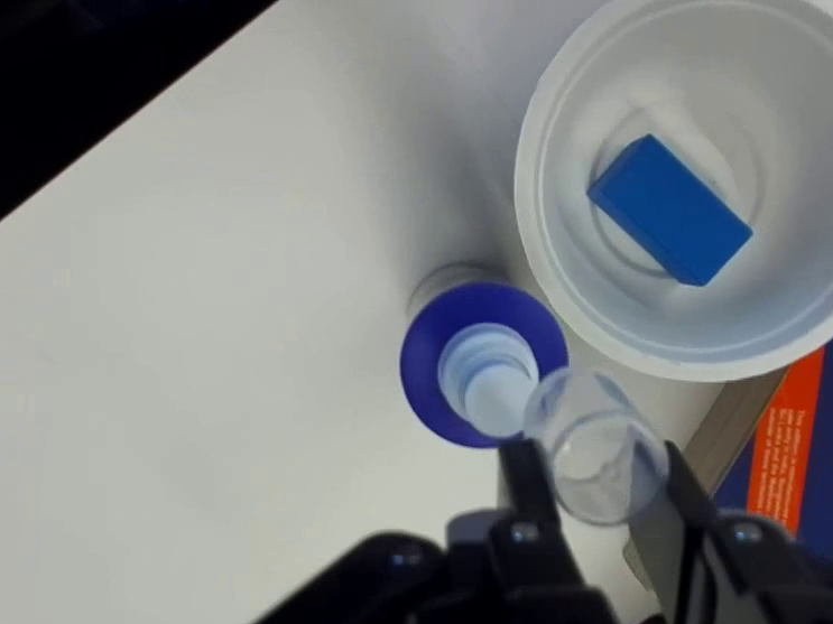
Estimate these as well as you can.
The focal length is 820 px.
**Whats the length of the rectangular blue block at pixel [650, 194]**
2.6 inches

